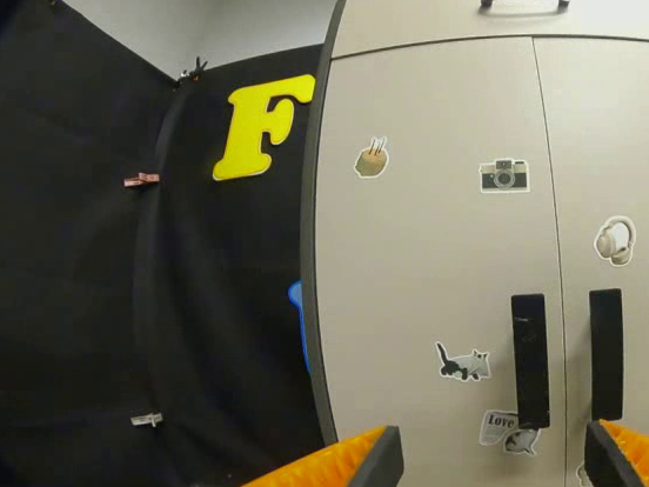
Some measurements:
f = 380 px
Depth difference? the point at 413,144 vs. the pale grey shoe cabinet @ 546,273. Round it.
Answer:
0.08 m
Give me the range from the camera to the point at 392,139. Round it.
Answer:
0.40 m
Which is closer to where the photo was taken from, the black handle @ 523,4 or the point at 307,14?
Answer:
The black handle @ 523,4
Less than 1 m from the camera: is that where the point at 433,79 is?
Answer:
Yes
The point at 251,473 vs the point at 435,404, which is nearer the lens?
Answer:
The point at 435,404
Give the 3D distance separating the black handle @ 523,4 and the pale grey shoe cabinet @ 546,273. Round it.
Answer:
0.41 m
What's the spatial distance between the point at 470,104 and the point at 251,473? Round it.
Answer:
1.10 m
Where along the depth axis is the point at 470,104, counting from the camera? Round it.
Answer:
0.36 m
